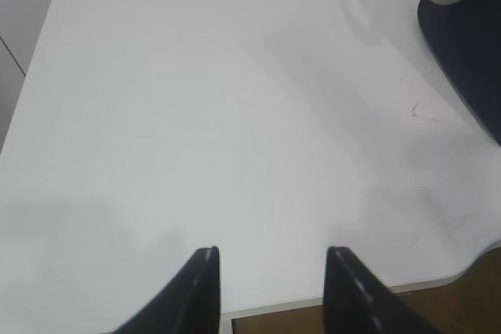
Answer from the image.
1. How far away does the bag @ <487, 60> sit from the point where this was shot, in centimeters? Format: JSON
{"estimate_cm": 40.2}
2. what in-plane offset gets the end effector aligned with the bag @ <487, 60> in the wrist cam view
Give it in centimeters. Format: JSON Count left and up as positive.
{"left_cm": -20.6, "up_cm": 2.1}
